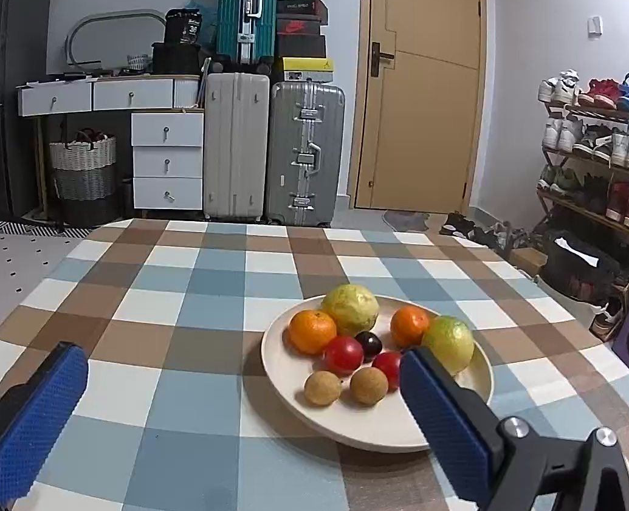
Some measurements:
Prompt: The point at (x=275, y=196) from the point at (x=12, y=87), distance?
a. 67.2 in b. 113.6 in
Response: a

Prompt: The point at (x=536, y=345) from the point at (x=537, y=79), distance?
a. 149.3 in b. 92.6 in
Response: b

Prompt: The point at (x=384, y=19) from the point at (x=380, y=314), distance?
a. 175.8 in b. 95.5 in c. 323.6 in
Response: b

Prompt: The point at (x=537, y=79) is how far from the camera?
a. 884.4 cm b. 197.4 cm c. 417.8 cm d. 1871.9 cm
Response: b

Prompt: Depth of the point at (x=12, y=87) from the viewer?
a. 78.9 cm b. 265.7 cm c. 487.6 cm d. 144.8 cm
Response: d

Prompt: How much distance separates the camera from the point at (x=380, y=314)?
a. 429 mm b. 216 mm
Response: a

